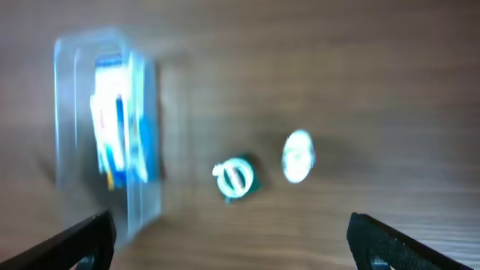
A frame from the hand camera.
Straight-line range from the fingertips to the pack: 0.29 m.
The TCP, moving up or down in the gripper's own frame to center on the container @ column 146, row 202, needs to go 0.23 m down.
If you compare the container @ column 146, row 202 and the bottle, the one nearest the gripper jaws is the bottle.
